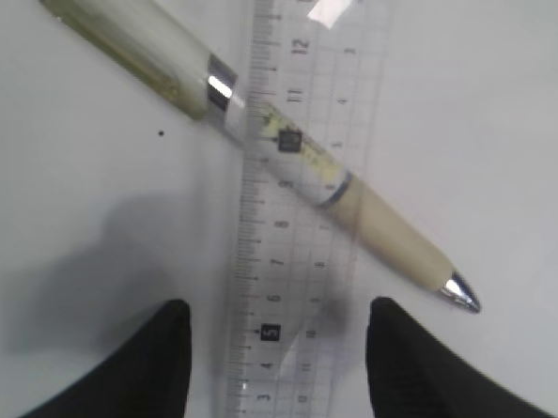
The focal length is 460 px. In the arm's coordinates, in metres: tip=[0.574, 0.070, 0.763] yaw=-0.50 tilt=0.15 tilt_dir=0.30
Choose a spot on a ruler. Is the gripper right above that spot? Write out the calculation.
Ruler: at (317, 55)
Spot straight below the gripper: (276, 324)
Gap right in the image ≈ 0.009 m
Gap up in the image ≈ 0.069 m
Image right, in the arm's axes = (cos(yaw), sin(yaw)) = (cos(-0.50), sin(-0.50)) = (0.878, -0.479)
Image up, in the arm's axes = (-sin(yaw), cos(yaw)) = (0.479, 0.878)
Move = gap right · image right + gap up · image up = 0.009 · (0.878, -0.479) + 0.069 · (0.479, 0.878) = (0.041, 0.056) m
Goal = tip + move = (0.574, 0.070) + (0.041, 0.056) = (0.615, 0.126) m
Distance to move = √(0.041² + 0.056²) = 0.069 m
Lined up (within 0.02 m)? 0.069 ≥ 0.02, so no
